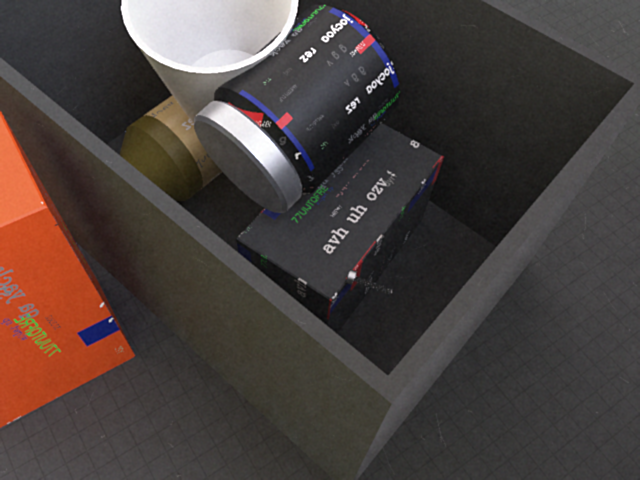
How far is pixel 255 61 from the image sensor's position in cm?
30.5

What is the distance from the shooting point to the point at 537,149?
0.346m

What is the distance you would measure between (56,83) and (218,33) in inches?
4.27

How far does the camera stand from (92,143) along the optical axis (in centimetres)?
24.8

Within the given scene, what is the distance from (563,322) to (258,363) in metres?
0.223

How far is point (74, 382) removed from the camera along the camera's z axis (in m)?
0.359

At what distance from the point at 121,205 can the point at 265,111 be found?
0.266 ft

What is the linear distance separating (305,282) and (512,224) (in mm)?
159

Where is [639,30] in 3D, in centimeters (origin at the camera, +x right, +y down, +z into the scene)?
(29.5, -19.4, 56.3)

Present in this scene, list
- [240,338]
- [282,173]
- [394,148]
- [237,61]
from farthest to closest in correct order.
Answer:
[237,61] > [394,148] > [282,173] > [240,338]

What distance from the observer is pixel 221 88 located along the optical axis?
31.1 centimetres

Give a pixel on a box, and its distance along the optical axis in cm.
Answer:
(345,225), 34.5 cm

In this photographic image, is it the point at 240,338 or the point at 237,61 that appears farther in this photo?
the point at 237,61

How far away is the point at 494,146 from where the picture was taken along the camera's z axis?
14.44 inches

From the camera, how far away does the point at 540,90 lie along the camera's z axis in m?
0.318

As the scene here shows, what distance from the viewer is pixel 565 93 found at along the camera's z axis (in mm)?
309

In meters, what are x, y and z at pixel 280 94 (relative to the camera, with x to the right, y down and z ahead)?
(-0.019, -0.071, 0.296)

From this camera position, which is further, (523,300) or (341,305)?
(523,300)
